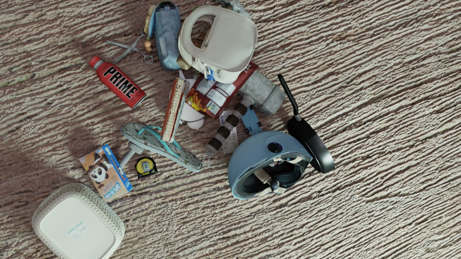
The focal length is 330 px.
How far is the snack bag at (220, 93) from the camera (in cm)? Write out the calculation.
Opposite edges: (251, 62), (207, 116)
Actual span ≈ 19.7 cm
Span in pixels = √((251 - 207)² + (116 - 62)²) = 70 px
Depth = focal length · actual span / span in pixels = 330 · 19.7 / 70 = 92.9 cm
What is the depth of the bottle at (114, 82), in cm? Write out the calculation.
Opposite edges: (91, 58), (140, 102)
Actual span ≈ 19.0 cm
Span in pixels = √((140 - 91)² + (102 - 58)²) = 66 px
Depth = focal length · actual span / span in pixels = 330 · 19.0 / 66 = 95.0 cm
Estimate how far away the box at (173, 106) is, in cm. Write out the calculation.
Opposite edges: (182, 78), (166, 142)
Actual span ≈ 18.3 cm
Span in pixels = √((182 - 166)² + (142 - 78)²) = 66 px
Depth = focal length · actual span / span in pixels = 330 · 18.3 / 66 = 91.5 cm
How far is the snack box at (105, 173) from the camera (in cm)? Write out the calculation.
Opposite edges: (92, 151), (119, 196)
Actual span ≈ 15.0 cm
Span in pixels = √((119 - 92)² + (196 - 151)²) = 52 px
Depth = focal length · actual span / span in pixels = 330 · 15.0 / 52 = 95.2 cm
